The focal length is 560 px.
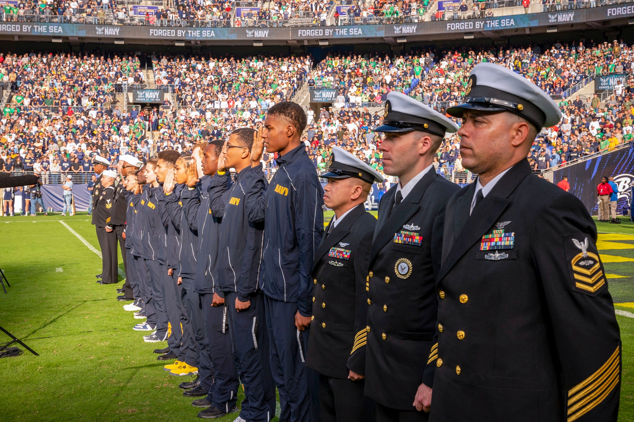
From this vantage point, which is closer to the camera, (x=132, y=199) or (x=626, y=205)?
(x=132, y=199)

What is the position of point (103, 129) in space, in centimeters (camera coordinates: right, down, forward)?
(-1274, -485, 3325)

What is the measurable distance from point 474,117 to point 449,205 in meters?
0.39

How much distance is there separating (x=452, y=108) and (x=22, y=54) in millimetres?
46665

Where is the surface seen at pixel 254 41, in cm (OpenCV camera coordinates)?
(-488, -1326, 4341)

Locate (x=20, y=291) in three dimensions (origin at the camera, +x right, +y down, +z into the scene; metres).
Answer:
(-5.44, 1.48, 10.20)

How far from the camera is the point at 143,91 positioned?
123ft

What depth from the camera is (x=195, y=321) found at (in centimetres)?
531

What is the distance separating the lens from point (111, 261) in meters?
11.0

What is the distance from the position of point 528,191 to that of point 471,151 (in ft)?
0.89

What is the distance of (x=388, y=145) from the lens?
2.85 meters

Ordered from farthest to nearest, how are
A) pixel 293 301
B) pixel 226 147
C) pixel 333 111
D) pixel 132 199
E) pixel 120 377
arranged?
pixel 333 111 → pixel 132 199 → pixel 120 377 → pixel 226 147 → pixel 293 301

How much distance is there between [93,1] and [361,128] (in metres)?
24.8

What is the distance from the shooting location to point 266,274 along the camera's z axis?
3965 millimetres

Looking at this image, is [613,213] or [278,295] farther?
[613,213]

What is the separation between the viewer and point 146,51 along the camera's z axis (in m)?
43.3

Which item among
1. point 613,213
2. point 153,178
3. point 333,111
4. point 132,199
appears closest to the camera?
point 153,178

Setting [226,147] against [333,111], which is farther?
[333,111]

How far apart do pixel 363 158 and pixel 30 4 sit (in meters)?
28.6

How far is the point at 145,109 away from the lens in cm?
3728

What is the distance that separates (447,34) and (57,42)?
1137 inches

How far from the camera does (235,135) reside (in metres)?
4.72

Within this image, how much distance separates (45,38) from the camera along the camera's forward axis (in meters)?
40.9
